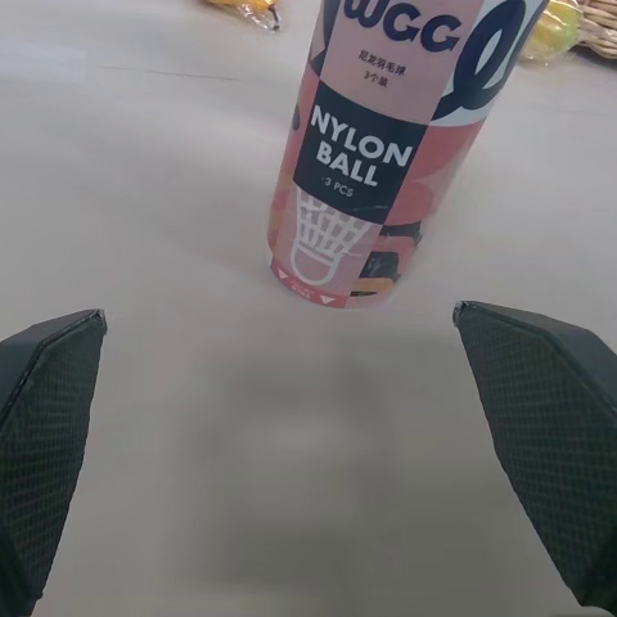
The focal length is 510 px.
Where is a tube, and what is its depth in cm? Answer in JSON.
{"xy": [379, 166], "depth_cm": 16.1}
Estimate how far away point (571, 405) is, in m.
0.068
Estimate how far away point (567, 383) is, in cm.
6.9
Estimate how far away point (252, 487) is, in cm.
14.2
